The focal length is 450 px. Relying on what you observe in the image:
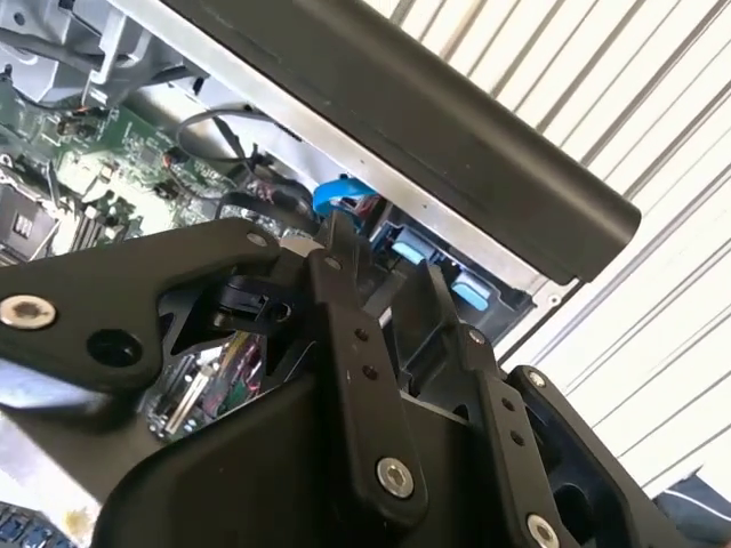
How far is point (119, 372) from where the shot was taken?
0.204 ft

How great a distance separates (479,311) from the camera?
192mm

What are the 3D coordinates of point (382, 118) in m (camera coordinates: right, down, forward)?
(0.006, -0.054, 0.157)

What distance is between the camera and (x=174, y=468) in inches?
2.27

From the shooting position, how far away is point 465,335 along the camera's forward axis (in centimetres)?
12.2

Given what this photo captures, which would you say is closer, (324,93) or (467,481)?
(467,481)

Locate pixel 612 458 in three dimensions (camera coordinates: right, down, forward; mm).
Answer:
(53, 40, 96)

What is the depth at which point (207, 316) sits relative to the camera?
0.099m

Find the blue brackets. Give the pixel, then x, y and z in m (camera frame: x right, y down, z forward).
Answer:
(343, 194), at (-0.009, -0.032, 0.184)

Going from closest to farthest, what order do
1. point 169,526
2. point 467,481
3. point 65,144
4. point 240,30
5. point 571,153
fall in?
point 169,526 < point 467,481 < point 240,30 < point 571,153 < point 65,144

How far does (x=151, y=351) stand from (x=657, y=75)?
1.131ft

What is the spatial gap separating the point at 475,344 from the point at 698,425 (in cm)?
38.2

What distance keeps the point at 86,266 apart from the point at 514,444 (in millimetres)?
81

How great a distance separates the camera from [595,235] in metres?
0.161

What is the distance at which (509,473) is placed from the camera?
2.91 inches

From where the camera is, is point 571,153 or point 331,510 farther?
point 571,153

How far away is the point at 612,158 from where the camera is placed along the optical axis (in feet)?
1.029

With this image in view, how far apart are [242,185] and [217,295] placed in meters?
0.250
